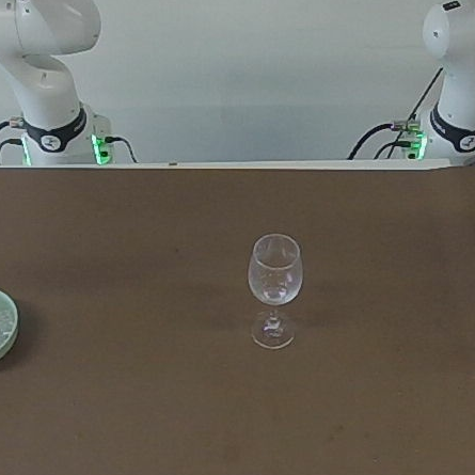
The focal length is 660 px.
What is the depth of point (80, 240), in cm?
113.8
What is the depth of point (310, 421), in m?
0.95
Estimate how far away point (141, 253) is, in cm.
112.5
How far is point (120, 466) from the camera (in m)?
0.90
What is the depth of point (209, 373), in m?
0.99
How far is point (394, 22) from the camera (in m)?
1.69
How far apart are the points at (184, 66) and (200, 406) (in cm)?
113.1
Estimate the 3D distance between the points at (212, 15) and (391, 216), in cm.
81.8
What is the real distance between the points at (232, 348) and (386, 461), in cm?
28.5
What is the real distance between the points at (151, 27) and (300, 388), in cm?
113.4
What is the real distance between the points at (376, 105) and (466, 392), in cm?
117.0
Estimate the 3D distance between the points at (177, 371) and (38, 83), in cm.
60.1
